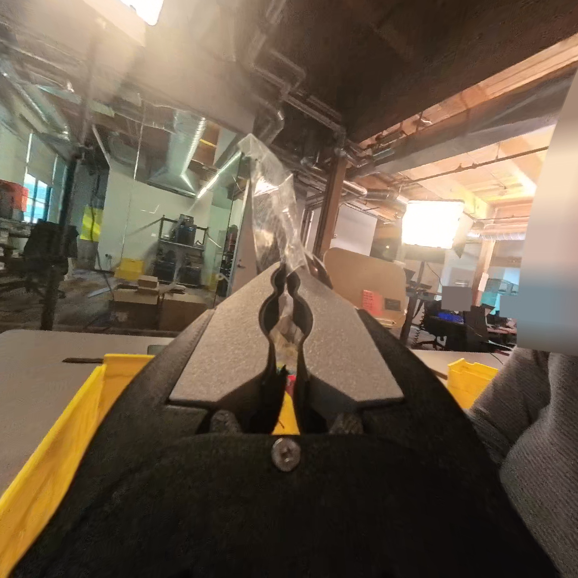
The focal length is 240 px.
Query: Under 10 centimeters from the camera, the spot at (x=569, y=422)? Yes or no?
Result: No.
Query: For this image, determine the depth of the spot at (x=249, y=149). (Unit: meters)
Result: 0.155
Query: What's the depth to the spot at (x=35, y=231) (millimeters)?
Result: 2717
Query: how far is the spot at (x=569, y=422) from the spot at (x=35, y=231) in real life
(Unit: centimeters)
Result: 404.8
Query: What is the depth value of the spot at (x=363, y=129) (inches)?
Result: 119.1
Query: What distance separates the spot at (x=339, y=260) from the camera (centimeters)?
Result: 80.9
